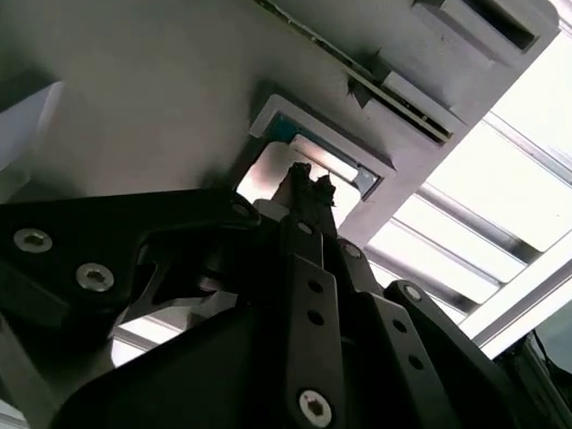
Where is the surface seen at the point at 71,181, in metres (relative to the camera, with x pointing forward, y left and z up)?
(0.181, 0.092, 0.014)

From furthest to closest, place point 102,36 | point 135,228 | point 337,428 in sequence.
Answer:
point 102,36 > point 135,228 > point 337,428

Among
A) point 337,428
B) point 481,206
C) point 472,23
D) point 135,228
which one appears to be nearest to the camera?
point 337,428

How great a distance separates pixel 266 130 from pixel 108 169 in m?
0.071

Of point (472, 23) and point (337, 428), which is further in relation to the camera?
point (472, 23)

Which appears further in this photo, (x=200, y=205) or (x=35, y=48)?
(x=35, y=48)

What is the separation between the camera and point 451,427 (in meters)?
0.071

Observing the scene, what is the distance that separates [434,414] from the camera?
0.072 m

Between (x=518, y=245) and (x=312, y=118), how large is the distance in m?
0.126

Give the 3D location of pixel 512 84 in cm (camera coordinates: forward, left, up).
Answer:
(16.3, -8.4, 4.8)

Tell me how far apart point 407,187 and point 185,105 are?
0.096m

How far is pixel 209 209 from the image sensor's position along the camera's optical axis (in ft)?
0.354

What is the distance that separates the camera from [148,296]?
0.100m

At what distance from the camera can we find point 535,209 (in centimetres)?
19.9

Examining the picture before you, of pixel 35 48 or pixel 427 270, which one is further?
pixel 427 270

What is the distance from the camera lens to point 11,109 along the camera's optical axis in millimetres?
134

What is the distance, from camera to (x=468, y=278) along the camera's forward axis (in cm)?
22.1

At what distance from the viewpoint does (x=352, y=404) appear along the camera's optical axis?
0.075 metres

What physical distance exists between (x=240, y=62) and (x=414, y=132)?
66 mm

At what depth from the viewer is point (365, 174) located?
16.9cm

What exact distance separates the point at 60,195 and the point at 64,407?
0.495 feet

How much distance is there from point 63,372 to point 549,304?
239mm

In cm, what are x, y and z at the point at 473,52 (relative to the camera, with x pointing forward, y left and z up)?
(15.6, -6.6, 5.7)
